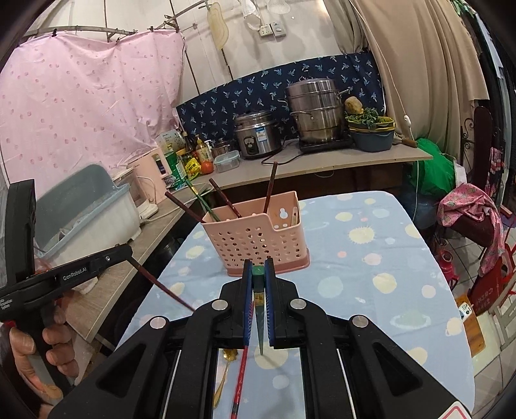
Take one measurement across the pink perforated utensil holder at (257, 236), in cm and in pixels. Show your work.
Actual size: about 17.9 cm
Edge pixels: (214, 247), (302, 228)
Size in pixels = sqrt((302 - 214)^2 + (247 - 228)^2) = 90 px
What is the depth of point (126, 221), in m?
0.549
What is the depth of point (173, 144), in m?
1.232
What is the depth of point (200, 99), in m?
1.198
